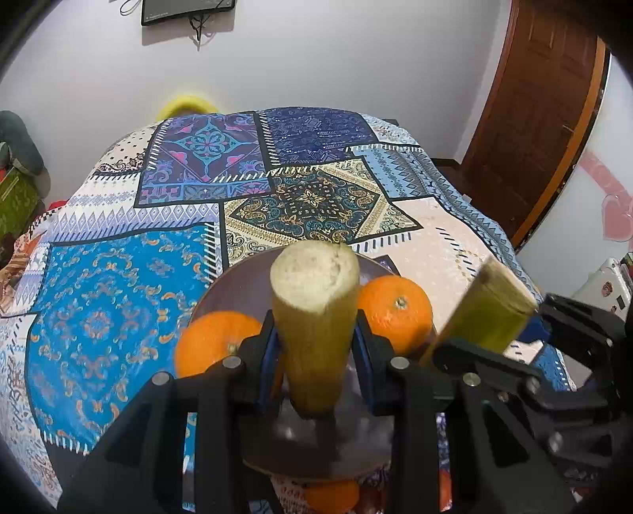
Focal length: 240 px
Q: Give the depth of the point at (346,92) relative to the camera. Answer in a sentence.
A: Its depth is about 111 cm.
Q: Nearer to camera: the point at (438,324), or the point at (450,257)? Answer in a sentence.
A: The nearer one is the point at (438,324).
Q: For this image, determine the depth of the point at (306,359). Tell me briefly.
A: 9 cm or so.
